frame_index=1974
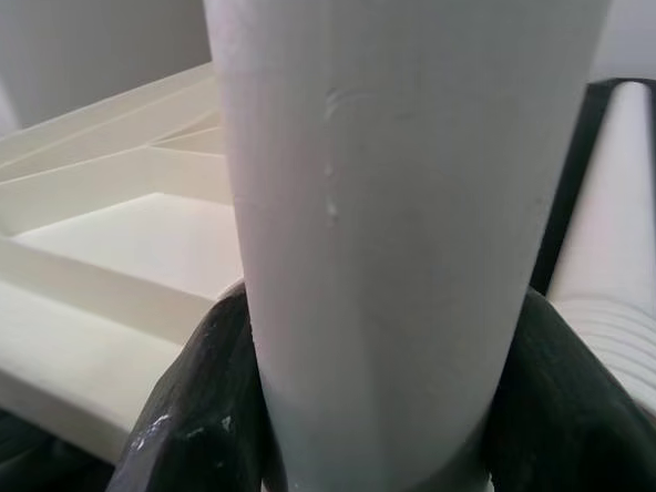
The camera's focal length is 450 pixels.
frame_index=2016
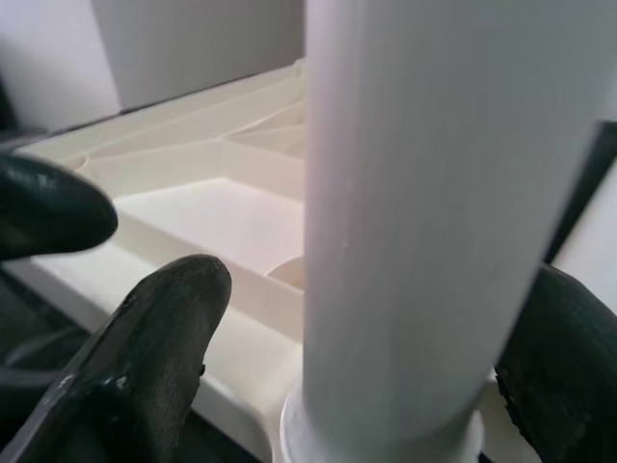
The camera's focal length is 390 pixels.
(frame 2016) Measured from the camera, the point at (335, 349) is 0.064 m away.
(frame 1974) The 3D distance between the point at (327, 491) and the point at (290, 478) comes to 0.006 m.
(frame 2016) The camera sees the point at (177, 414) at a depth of 0.067 m.
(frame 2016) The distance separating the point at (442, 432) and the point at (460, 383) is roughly 0.014 m.
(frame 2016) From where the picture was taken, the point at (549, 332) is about 0.067 m away.
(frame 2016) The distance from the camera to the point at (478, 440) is 0.085 m.
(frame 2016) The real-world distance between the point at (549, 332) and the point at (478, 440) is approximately 0.034 m.
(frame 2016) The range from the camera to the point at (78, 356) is 0.061 m.
